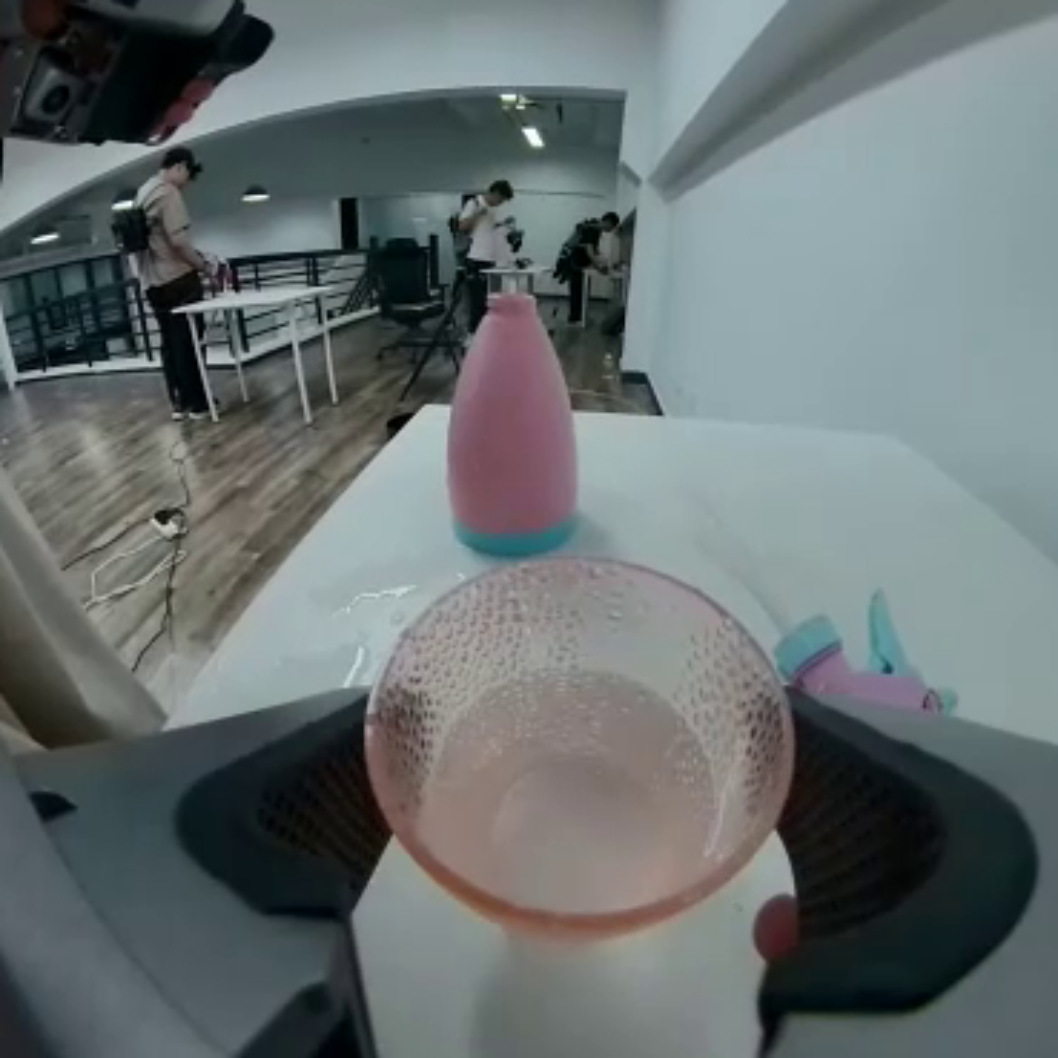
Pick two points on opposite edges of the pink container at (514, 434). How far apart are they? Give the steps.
Real span ≈ 7.2 cm
Edges: (448, 422), (572, 422)
Span in pixels = 572 - 448 = 124 px
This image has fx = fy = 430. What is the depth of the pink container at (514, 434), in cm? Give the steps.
Distance = focal length * real span / span in pixels = 430 * 7.2 / 124 = 25.0 cm
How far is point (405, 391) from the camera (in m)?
2.963
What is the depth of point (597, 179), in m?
4.666
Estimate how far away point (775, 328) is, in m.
1.040
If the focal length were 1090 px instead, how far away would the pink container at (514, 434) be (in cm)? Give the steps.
Distance = focal length * real span / span in pixels = 1090 * 7.2 / 124 = 63.3 cm
